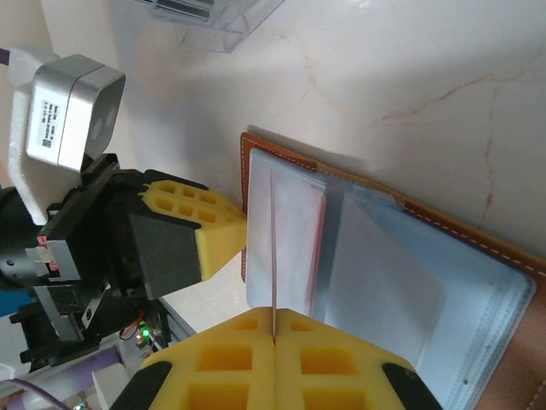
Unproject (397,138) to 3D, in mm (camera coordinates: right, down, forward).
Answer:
(45, -24, 119)

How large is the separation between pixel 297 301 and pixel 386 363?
107 mm

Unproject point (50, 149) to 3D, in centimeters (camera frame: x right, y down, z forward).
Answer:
(-9.4, -2.4, 14.2)

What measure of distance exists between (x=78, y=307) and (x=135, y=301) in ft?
1.13

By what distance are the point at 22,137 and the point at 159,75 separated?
141 millimetres

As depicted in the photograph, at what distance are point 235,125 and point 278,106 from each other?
0.132 ft

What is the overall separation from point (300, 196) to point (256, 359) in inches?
3.64

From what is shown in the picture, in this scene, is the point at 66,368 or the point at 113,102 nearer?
the point at 113,102

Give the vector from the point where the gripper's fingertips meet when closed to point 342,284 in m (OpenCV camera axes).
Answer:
(0.029, 0.001, 0.051)

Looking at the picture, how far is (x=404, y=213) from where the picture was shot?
0.12 m

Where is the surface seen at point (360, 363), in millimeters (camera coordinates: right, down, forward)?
(17, 30, 63)

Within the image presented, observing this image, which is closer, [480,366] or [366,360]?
[366,360]

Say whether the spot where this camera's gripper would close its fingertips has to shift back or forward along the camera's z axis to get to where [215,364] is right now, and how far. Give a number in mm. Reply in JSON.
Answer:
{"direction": "back", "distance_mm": 22}

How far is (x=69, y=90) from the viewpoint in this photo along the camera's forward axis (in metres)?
0.13

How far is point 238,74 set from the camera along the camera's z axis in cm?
18.2

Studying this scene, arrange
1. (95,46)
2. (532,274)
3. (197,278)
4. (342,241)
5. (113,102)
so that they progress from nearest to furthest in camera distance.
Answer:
1. (532,274)
2. (342,241)
3. (113,102)
4. (197,278)
5. (95,46)

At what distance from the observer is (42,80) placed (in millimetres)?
130

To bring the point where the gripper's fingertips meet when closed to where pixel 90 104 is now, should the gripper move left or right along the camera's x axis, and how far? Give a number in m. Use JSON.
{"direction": "left", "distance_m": 0.075}

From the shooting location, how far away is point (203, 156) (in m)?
0.24

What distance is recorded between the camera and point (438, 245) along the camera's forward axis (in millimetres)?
108

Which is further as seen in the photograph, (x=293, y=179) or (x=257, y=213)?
(x=257, y=213)

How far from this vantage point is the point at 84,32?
388mm

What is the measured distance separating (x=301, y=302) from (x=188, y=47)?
17.2 cm

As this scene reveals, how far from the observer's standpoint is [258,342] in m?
0.07

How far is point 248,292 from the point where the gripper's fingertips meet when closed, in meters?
0.12

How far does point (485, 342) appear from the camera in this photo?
0.10m

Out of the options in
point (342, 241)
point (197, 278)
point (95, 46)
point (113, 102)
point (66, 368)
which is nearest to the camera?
point (342, 241)
